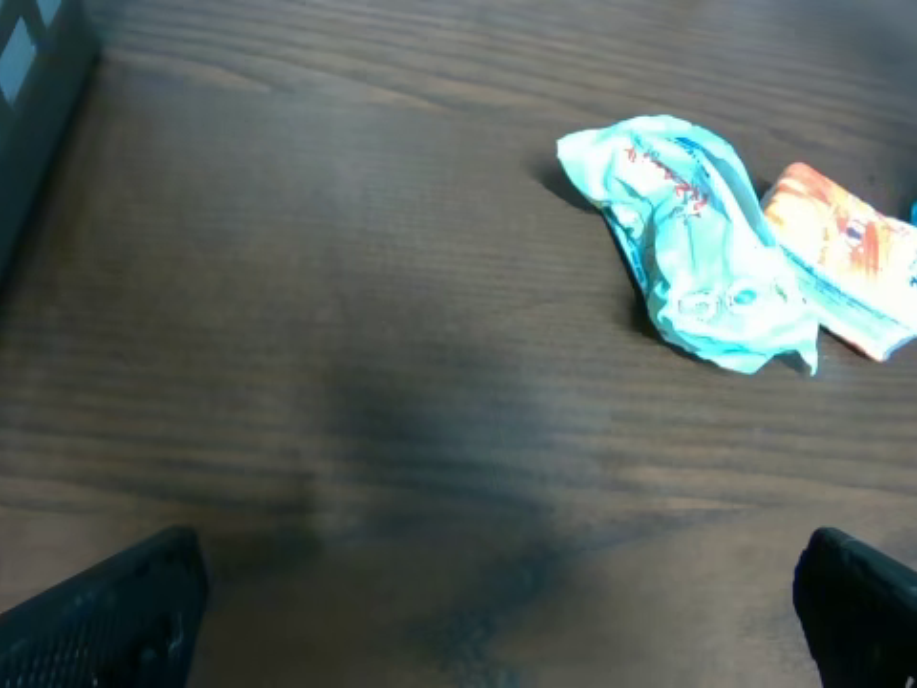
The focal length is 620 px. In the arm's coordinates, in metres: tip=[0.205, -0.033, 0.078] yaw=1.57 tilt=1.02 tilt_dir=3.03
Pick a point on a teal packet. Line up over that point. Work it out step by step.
Teal packet: at (656, 171)
Going straight down, the gripper lands at: (429, 633)
Offset right in the picture: about 0.069 m
Offset up in the picture: about 0.151 m
Picture right, in the arm's axes = (cos(yaw), sin(yaw)) = (cos(1.57), sin(1.57)) = (0.001, 1.000)
Picture up, in the arm's axes = (-sin(yaw), cos(yaw)) = (-1.000, 0.001)
Move = offset right * picture right + offset up * picture up = 0.069 * (0.001, 1.000) + 0.151 * (-1.000, 0.001) = (-0.151, 0.069) m
Goal = tip + move = (0.205, -0.033) + (-0.151, 0.069) = (0.054, 0.036) m
Length of the move = sqrt((-0.151)^2 + 0.069^2) = 0.166 m
Lined up before the move (within 0.02 m)? 0.166 >= 0.02, so no
